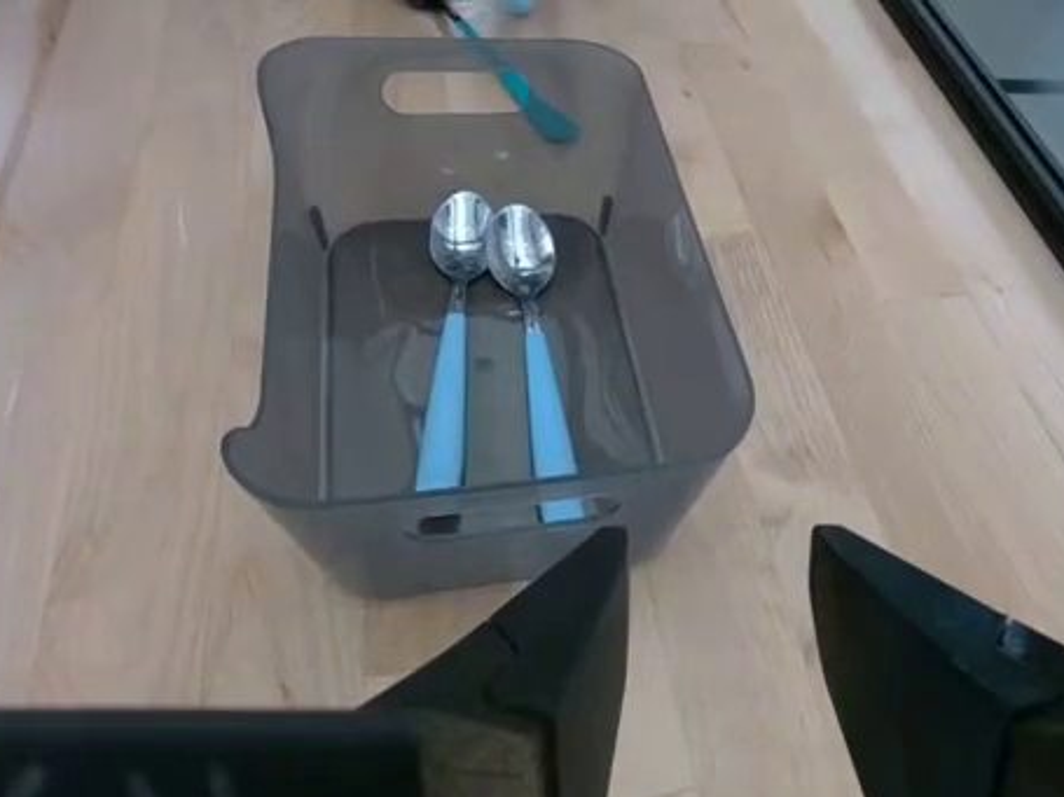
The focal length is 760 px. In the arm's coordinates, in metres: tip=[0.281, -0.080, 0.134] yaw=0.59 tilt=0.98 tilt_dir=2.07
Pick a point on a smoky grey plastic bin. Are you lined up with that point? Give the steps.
Smoky grey plastic bin: pixel (372, 162)
Where the gripper would land, going straight down: (619, 768)
Offset right in the image ≈ -0.111 m
Offset up in the image ≈ 0.222 m
Image right, in the arm's axes = (cos(yaw), sin(yaw)) = (cos(0.59), sin(0.59)) = (0.831, 0.556)
Image up, in the arm's axes = (-sin(yaw), cos(yaw)) = (-0.556, 0.831)
Move = offset right × image right + offset up × image up = -0.111 × (0.831, 0.556) + 0.222 × (-0.556, 0.831) = (-0.216, 0.123) m
Target = tip + move = (0.281, -0.080) + (-0.216, 0.123) = (0.065, 0.043) m
Distance to move = √((-0.216)² + 0.123²) = 0.249 m
Lined up (within 0.02 m)? 0.249 ≥ 0.02, so no
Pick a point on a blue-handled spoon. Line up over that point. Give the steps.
Blue-handled spoon: pixel (517, 237)
Where the gripper would land, going straight down: (619, 768)
Offset right in the image ≈ -0.050 m
Offset up in the image ≈ 0.199 m
Image right, in the arm's axes = (cos(yaw), sin(yaw)) = (cos(0.59), sin(0.59)) = (0.831, 0.556)
Image up, in the arm's axes = (-sin(yaw), cos(yaw)) = (-0.556, 0.831)
Move = offset right × image right + offset up × image up = -0.050 × (0.831, 0.556) + 0.199 × (-0.556, 0.831) = (-0.152, 0.138) m
Target = tip + move = (0.281, -0.080) + (-0.152, 0.138) = (0.129, 0.058) m
Distance to move = √((-0.152)² + 0.138²) = 0.205 m
Lined up before moving (within 0.02 m)? 0.205 ≥ 0.02, so no
